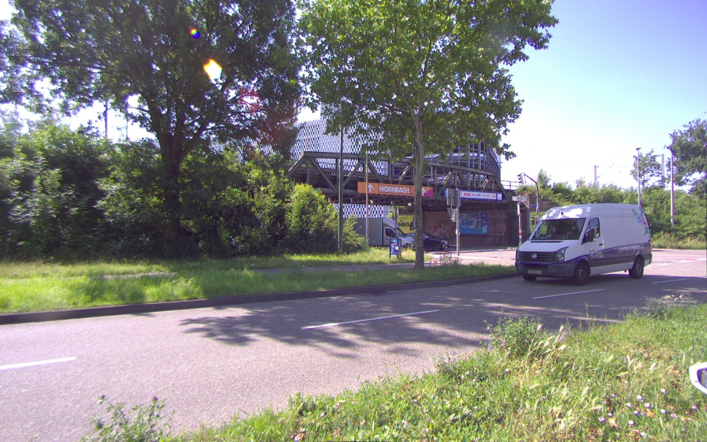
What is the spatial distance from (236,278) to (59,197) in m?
14.4

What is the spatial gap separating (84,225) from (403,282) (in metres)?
17.1

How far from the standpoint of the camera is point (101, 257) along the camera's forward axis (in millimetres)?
16885

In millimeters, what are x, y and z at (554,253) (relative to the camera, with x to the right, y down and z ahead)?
(6464, 950, 11817)

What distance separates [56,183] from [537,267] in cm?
2131

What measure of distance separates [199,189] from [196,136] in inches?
191

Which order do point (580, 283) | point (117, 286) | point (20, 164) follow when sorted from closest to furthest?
1. point (117, 286)
2. point (580, 283)
3. point (20, 164)

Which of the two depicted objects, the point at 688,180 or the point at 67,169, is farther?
the point at 688,180

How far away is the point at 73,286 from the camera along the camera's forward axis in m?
8.50

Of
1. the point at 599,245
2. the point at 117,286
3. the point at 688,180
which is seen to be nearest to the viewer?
the point at 117,286

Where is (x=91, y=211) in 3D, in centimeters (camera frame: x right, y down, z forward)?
(-1391, -62, 1905)

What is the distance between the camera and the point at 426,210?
48323 mm

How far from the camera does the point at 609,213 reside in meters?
12.7

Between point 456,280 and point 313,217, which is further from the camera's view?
point 313,217

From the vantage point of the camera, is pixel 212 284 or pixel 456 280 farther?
pixel 456 280

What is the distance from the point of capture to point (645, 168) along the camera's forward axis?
47.8 m

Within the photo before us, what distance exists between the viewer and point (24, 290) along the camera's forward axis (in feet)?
24.3

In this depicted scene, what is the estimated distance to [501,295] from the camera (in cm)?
902

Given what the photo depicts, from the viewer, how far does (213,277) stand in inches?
416

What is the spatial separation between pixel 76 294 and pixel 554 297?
10524 millimetres

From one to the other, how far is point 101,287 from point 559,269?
1270 centimetres

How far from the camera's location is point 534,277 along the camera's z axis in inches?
501

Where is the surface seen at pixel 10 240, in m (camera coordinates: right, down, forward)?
(-15.86, 0.73, 16.62)
